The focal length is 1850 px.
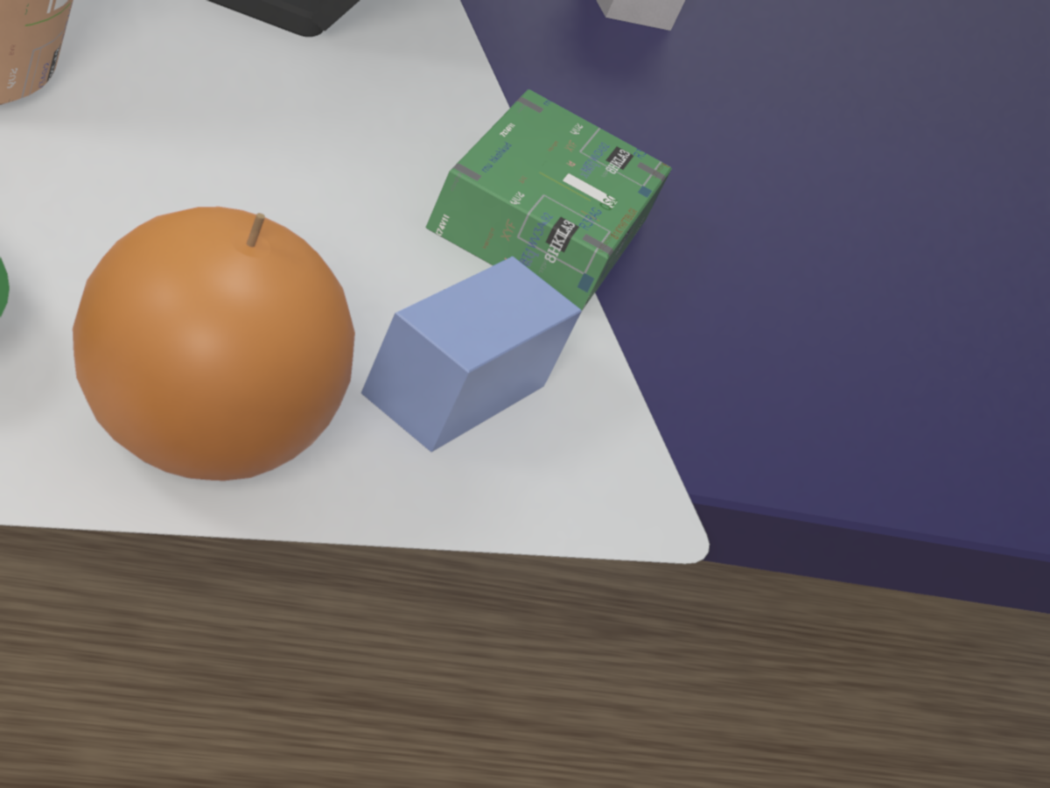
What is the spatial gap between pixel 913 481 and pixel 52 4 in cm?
35.1

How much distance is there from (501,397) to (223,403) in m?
0.136

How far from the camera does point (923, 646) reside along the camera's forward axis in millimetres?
1775

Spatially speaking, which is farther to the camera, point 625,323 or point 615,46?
point 615,46

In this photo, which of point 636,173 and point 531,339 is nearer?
point 531,339

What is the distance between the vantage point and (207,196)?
2.150 ft

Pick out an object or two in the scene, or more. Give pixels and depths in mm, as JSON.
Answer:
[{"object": "block", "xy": [469, 352], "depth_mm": 582}]

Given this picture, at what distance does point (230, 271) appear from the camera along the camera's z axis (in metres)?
0.505

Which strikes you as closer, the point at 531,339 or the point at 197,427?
the point at 197,427

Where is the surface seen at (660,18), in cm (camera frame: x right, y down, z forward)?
(6.6, -18.2, 89.7)

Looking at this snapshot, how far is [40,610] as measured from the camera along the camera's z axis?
4.613ft

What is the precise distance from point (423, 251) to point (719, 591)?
1.091 metres

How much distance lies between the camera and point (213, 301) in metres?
0.499

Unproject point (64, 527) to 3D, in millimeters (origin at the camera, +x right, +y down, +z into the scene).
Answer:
(-128, 37, 512)

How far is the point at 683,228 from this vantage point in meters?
0.764

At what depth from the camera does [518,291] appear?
61.7cm

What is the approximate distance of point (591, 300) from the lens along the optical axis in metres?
0.697

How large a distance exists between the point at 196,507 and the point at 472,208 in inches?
7.50
